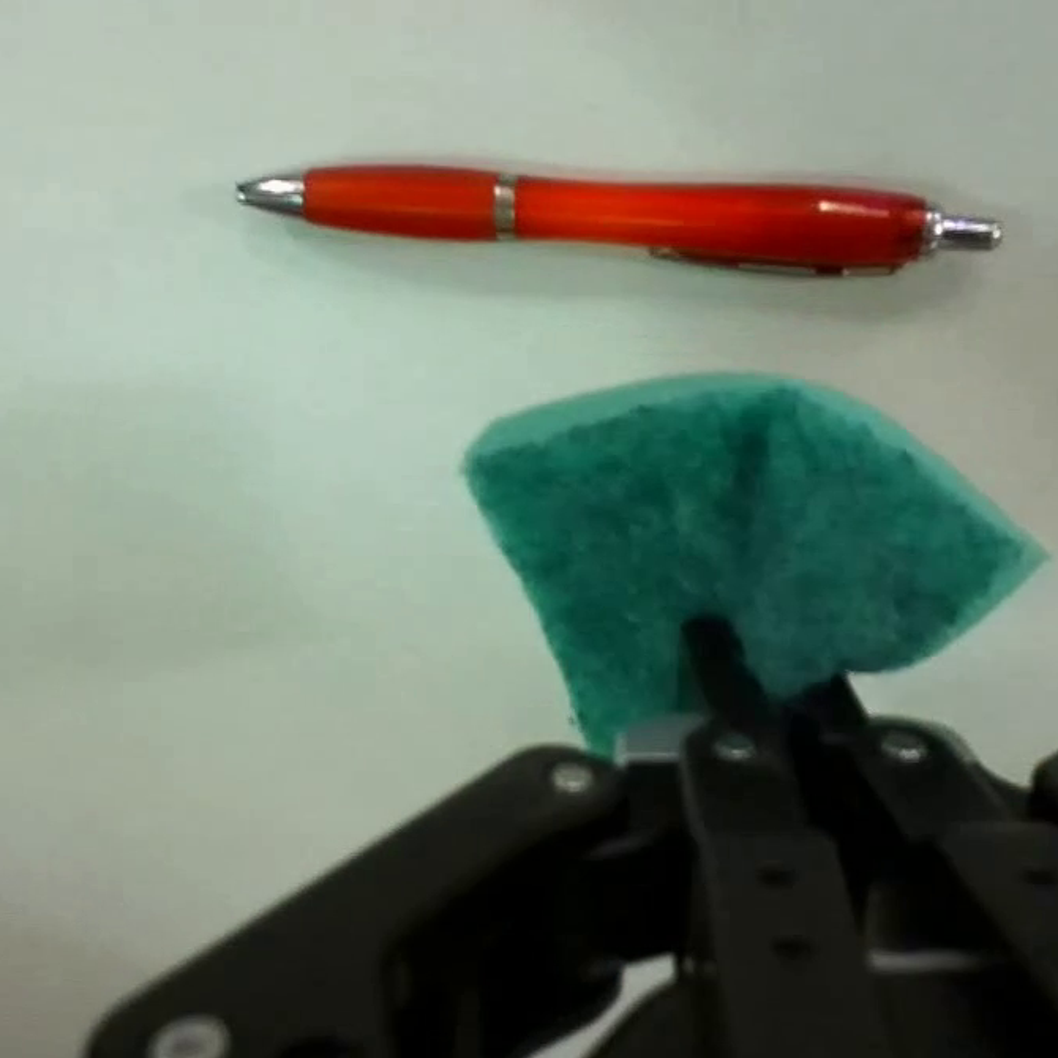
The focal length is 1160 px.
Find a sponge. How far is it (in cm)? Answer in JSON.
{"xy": [654, 520], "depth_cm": 15.6}
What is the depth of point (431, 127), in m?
0.215
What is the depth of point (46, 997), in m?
0.306
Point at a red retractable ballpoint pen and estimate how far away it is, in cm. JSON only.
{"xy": [719, 217], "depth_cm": 20.1}
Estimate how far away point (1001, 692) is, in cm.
22.7
